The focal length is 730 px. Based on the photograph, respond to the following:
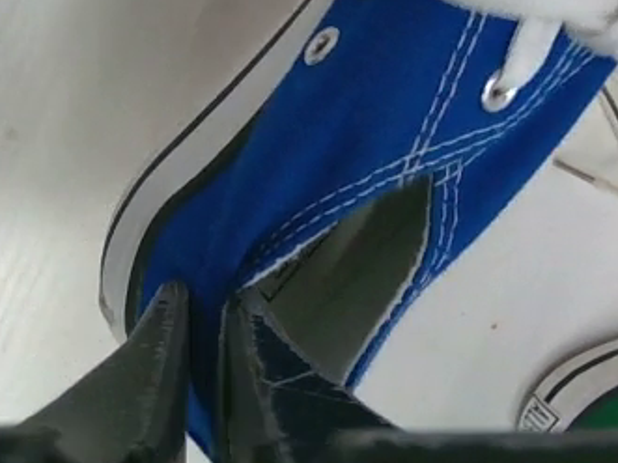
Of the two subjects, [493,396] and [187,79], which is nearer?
[187,79]

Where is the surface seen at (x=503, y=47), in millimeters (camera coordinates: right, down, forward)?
(35, -34, 138)

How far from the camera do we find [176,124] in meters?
0.23

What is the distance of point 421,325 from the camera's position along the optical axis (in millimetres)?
308

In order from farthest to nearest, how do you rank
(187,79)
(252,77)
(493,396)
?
(493,396)
(187,79)
(252,77)

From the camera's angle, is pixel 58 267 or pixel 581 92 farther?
pixel 58 267

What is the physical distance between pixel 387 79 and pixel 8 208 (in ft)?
0.43

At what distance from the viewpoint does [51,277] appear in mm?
227

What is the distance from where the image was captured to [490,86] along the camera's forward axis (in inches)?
5.51

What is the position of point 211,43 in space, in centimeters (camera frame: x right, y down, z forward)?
(-3.0, -5.9, 22.4)

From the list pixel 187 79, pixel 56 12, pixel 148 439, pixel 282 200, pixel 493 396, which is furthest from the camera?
pixel 493 396

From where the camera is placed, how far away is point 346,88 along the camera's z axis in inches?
5.40

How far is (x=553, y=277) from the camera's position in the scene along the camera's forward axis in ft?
1.09

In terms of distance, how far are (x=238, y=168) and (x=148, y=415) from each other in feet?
0.22

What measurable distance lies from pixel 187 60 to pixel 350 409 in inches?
6.30

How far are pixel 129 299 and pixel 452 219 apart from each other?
2.79 inches

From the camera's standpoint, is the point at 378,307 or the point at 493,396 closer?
the point at 378,307

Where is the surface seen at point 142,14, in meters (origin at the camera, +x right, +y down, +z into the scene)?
(-0.049, -0.065, 0.211)

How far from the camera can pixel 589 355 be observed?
36.0cm

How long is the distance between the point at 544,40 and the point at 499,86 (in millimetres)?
11

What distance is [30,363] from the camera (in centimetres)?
23.4

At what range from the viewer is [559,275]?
0.34 m
